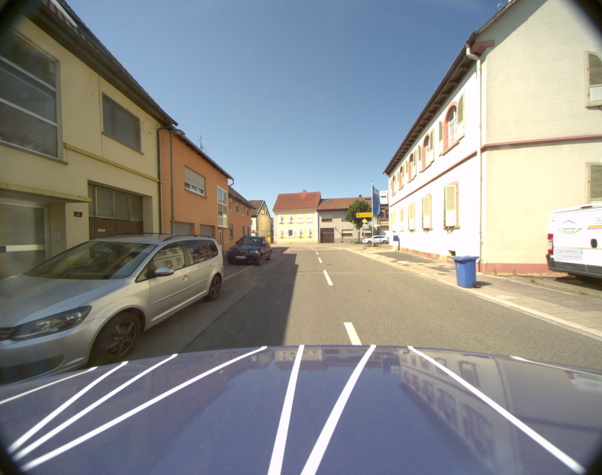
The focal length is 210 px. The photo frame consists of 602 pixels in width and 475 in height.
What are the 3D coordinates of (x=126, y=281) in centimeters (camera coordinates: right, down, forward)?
(-255, 61, 307)

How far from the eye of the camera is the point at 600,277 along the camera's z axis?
5079 millimetres

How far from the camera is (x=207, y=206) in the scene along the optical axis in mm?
14171

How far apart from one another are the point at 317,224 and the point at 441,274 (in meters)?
36.4

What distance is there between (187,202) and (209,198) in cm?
286

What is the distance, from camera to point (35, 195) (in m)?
5.00

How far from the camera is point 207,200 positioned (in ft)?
46.5

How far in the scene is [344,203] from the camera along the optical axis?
4521 centimetres

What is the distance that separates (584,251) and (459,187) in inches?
180

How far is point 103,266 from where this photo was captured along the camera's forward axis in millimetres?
4100

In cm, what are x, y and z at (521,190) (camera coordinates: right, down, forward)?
(750, -168, 723)

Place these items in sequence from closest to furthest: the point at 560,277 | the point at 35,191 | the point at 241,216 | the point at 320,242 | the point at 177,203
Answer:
1. the point at 35,191
2. the point at 560,277
3. the point at 177,203
4. the point at 241,216
5. the point at 320,242

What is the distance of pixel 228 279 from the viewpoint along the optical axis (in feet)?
27.7

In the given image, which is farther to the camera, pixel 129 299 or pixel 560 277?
pixel 560 277

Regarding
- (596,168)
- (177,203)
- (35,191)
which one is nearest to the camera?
(35,191)

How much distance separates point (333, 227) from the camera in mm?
43633

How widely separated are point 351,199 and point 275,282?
139ft

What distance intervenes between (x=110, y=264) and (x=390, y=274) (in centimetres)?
919

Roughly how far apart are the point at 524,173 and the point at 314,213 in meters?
37.8

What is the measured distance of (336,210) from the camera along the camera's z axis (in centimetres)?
4276

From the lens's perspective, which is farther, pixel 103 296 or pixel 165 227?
pixel 165 227

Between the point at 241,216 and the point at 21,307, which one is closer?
the point at 21,307

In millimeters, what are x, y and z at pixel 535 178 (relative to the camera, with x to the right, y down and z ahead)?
(7891, -2072, 7152)
